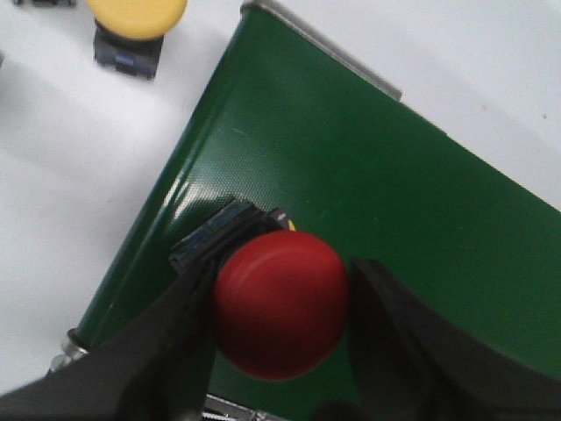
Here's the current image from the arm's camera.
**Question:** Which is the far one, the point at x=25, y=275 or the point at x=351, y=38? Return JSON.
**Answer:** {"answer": "point at x=351, y=38"}

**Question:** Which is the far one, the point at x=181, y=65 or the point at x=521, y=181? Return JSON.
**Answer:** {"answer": "point at x=521, y=181"}

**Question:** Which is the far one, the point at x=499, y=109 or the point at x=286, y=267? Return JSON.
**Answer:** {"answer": "point at x=499, y=109"}

